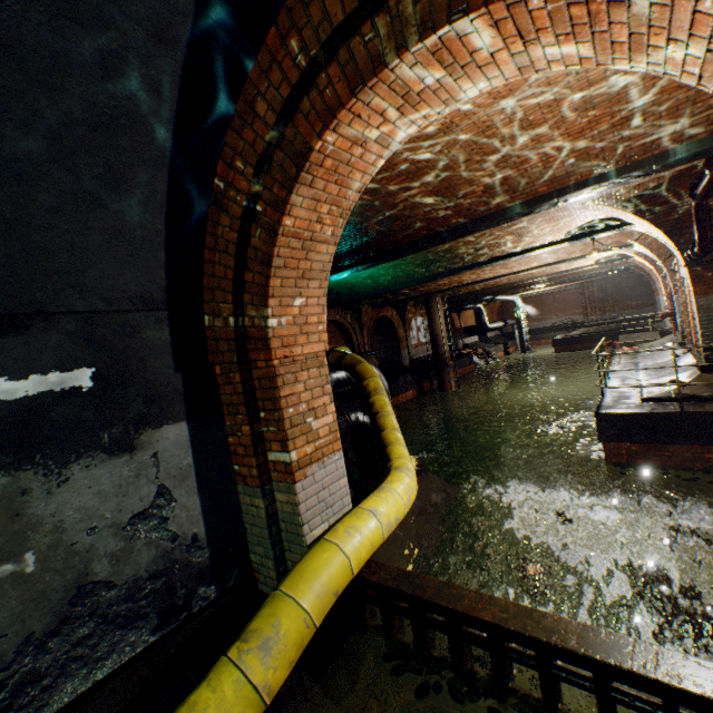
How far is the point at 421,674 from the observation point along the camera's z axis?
2.58m

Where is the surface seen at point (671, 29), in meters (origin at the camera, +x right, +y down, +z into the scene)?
(1.33, -1.39, 1.51)

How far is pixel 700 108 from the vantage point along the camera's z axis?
4320mm

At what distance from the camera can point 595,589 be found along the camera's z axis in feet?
11.5

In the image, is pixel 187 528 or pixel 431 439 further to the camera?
pixel 431 439

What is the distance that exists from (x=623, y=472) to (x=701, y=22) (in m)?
8.51

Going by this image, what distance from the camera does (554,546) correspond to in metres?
11.5

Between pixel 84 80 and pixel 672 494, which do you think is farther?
pixel 672 494

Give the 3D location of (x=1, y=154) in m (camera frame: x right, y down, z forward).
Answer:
(-1.94, -1.11, 1.95)

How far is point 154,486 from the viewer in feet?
9.30

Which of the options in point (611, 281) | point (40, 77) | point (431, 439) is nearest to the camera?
point (40, 77)

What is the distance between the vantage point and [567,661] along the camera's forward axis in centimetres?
208

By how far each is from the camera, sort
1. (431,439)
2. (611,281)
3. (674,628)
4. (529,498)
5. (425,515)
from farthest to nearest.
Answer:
1. (611,281)
2. (431,439)
3. (529,498)
4. (425,515)
5. (674,628)

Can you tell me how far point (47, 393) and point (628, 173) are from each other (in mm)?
7403

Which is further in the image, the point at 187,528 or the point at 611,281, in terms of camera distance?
the point at 611,281

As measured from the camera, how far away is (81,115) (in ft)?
6.84

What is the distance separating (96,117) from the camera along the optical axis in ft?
6.99

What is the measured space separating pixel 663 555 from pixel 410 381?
539 inches

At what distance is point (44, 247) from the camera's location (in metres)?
2.26

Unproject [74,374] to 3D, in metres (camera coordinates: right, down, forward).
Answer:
(-1.96, 0.13, 2.47)

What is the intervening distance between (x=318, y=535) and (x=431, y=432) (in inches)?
800

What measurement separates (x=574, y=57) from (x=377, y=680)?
4313 mm

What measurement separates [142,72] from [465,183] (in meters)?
4.73
